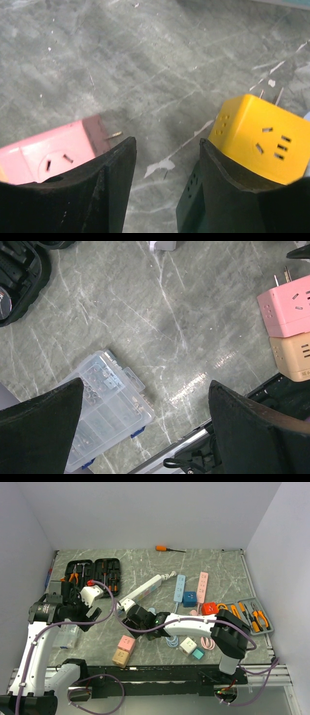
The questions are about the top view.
point 124,146 to the yellow plastic cube adapter @ 266,138 straight line = 92 millimeters
measured depth of the yellow plastic cube adapter @ 266,138 = 133 millimeters
point 118,47 z distance from camera = 196 millimeters
estimated depth of point 265,86 = 187 millimeters
direct distance point 32,70–point 118,47 = 84 millimeters
